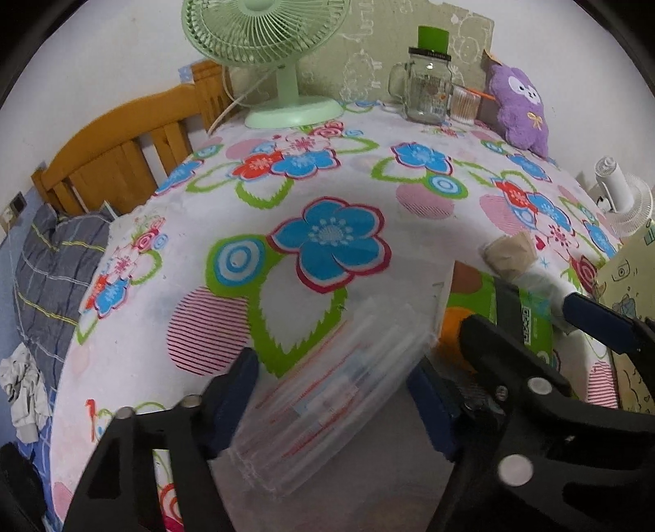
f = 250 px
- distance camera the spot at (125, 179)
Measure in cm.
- 50.1 cm
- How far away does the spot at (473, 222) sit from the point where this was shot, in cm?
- 18.5 cm
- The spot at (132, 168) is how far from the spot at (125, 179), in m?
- 0.050 m
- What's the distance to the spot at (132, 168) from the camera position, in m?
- 0.484 m
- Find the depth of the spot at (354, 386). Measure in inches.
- 4.0 in
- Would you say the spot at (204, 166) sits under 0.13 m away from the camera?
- no
